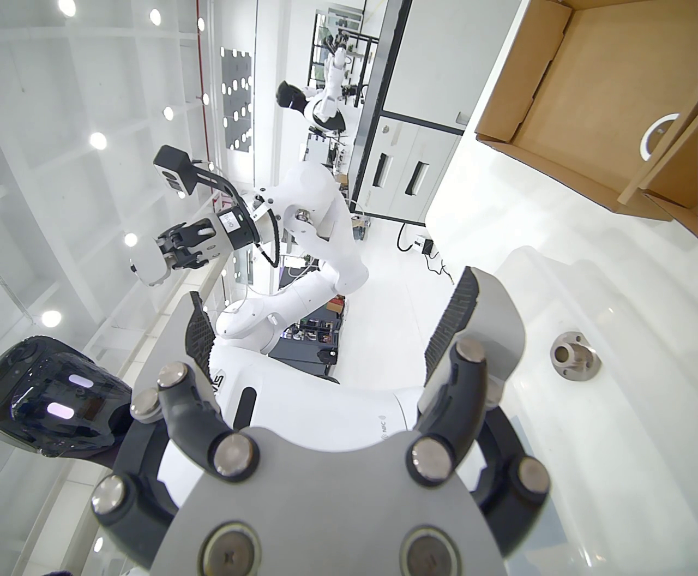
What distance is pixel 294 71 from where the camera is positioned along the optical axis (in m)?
5.58

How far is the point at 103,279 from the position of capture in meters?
4.29

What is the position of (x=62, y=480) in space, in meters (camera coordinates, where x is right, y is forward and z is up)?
(-4.206, 3.593, -3.135)

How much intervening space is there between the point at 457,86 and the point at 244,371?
0.95 metres

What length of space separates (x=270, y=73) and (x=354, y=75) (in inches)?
116.26

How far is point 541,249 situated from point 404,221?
0.76 m

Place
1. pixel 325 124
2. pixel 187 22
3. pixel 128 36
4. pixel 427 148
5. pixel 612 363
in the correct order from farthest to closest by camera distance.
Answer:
1. pixel 187 22
2. pixel 128 36
3. pixel 325 124
4. pixel 427 148
5. pixel 612 363

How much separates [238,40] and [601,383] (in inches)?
297.42

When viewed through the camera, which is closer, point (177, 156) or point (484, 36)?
point (177, 156)

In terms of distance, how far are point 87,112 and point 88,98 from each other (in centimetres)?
18.4

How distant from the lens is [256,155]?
6.69 meters

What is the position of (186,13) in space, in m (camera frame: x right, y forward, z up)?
(-2.838, 4.598, 5.009)

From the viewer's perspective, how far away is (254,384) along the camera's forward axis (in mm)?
421

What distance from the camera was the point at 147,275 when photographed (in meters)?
0.32

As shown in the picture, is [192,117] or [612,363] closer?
[612,363]

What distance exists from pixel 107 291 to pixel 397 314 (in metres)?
4.82

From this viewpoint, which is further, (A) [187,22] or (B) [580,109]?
(A) [187,22]

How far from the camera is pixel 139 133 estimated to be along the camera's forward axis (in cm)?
439.7

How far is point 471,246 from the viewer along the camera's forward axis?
1.752 ft

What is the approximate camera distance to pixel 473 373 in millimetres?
72

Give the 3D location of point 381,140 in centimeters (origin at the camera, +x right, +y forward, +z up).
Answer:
(14.6, 85.7, 45.2)

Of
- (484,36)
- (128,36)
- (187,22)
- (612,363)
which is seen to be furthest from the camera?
(187,22)

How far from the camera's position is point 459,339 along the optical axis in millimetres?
85
